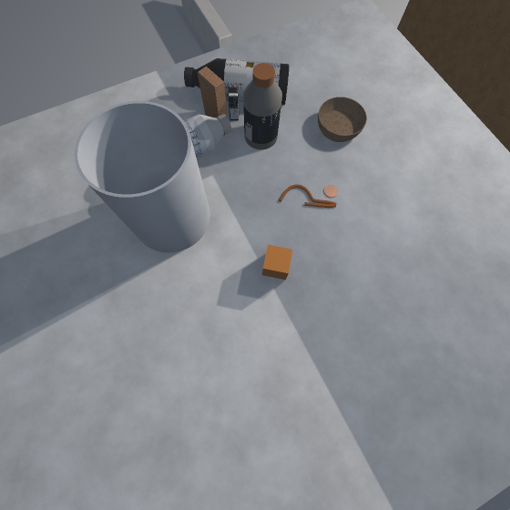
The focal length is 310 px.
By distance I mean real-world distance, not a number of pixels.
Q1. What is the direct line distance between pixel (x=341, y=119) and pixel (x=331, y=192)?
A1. Roughly 14.5 cm.

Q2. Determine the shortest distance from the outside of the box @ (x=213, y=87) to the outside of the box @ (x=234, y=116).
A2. Roughly 0.6 cm.

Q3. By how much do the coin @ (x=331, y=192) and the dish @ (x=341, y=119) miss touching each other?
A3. Roughly 8.0 cm.

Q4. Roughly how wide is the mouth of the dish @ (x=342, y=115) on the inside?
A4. Roughly 7.8 cm.

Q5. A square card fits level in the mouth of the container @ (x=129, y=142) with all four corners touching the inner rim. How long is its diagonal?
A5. Roughly 11.5 cm.

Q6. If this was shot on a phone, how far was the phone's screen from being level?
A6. Roughly 19 deg.

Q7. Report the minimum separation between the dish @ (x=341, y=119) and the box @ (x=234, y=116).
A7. Roughly 13.5 cm.

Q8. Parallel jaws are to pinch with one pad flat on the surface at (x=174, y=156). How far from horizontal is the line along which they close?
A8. Roughly 0 deg.

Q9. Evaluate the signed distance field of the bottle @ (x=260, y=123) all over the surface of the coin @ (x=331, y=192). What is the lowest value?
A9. Roughly 11.7 cm.

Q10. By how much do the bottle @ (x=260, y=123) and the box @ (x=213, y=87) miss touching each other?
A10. Roughly 3.6 cm.

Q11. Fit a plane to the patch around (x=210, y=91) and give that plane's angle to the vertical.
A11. Roughly 1 deg.

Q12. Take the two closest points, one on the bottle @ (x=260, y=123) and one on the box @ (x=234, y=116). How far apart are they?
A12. Roughly 2.2 cm.

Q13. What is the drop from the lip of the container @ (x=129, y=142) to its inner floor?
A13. Roughly 16.0 cm.

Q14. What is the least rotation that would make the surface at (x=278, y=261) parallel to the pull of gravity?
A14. Roughly 90 deg.

